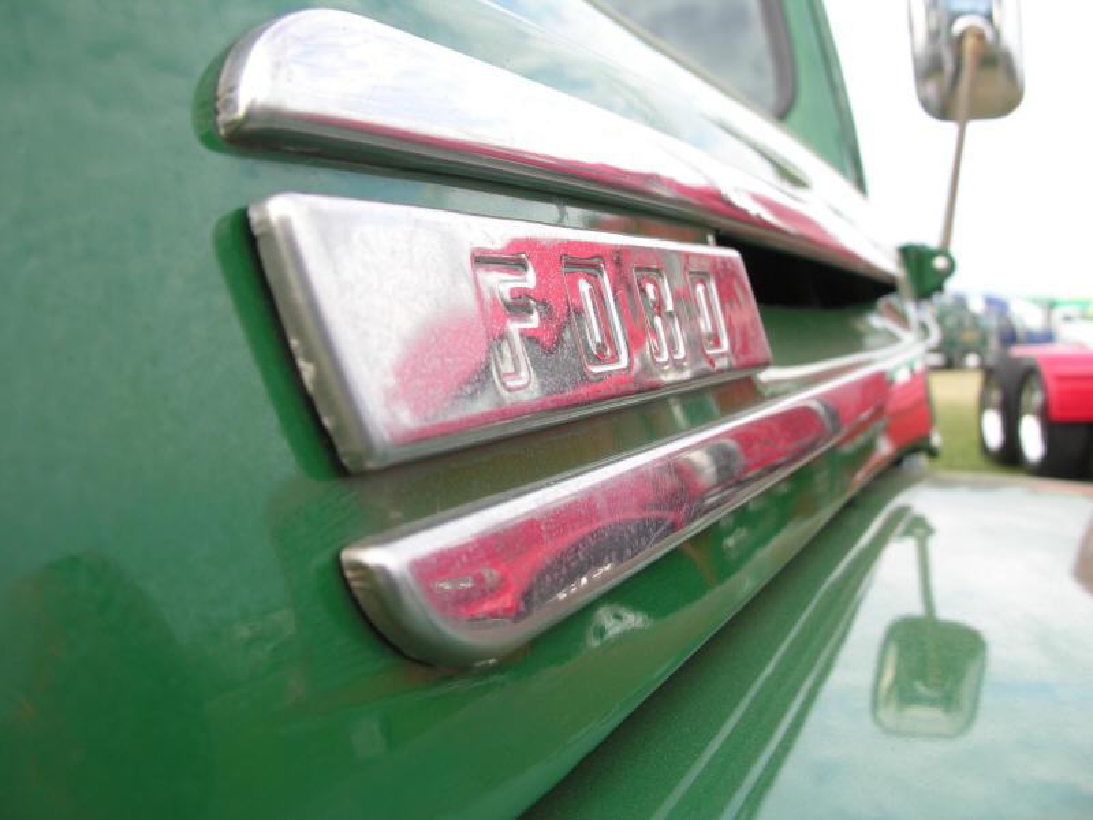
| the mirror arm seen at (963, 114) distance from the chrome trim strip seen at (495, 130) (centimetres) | 80.0 |
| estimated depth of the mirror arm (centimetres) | 116.4 |
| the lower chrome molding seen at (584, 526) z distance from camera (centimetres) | 56.4 |
